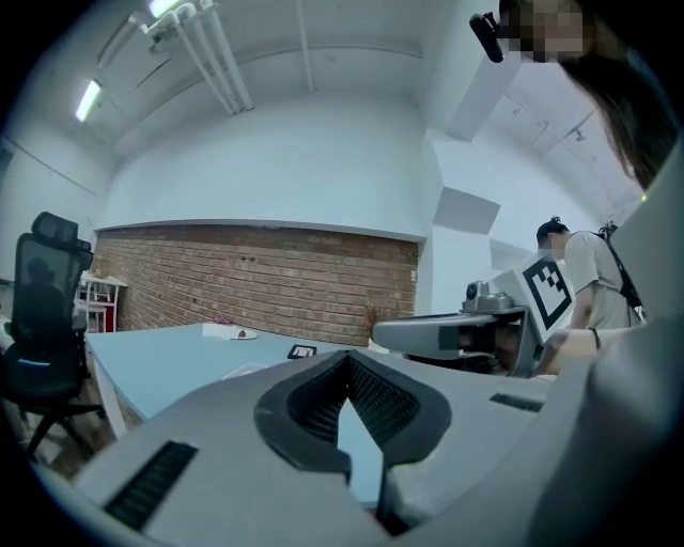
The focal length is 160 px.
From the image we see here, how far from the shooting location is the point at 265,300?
940mm

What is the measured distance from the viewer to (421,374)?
71 millimetres

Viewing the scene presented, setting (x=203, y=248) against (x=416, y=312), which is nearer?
(x=416, y=312)

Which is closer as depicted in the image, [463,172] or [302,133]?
[463,172]

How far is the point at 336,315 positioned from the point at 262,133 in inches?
62.49

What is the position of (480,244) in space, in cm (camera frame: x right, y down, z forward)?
(80.8, -17.1, 78.5)

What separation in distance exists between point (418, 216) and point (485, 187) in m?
0.45

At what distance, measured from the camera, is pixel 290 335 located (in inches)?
35.61

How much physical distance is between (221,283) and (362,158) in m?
1.29

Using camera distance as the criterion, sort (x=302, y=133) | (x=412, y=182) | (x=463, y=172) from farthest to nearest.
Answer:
(x=302, y=133)
(x=412, y=182)
(x=463, y=172)

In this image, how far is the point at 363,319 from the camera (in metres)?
0.92

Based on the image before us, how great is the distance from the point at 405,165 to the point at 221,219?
4.251ft

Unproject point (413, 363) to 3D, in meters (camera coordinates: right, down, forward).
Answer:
(0.042, 0.055, 0.086)

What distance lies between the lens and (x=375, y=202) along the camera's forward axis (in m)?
0.90

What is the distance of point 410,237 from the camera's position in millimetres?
889

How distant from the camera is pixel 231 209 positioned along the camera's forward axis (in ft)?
2.96

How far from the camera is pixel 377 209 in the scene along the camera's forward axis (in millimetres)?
887

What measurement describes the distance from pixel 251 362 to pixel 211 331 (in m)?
0.36

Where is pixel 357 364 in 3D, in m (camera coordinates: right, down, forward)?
(0.009, 0.059, 0.094)

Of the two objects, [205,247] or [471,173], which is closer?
[471,173]

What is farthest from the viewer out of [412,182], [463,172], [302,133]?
[302,133]

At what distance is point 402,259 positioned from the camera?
0.98 m

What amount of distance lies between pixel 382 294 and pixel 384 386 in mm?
900
